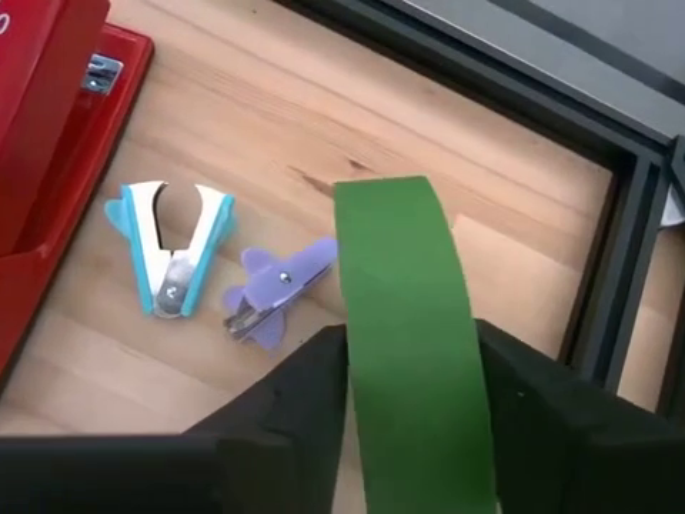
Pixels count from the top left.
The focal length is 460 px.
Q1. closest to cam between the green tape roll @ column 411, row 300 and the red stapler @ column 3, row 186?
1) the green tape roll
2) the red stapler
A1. 1

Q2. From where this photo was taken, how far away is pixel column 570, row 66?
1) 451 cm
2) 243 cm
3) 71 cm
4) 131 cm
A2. 4

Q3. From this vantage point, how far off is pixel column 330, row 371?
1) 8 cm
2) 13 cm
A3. 1

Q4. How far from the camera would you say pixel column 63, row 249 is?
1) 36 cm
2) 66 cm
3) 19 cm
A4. 3

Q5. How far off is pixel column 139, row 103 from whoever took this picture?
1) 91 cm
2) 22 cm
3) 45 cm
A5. 2

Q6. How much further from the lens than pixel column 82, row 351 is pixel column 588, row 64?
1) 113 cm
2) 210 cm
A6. 1

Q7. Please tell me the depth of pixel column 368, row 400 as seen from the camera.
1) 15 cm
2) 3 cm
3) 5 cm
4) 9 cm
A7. 4

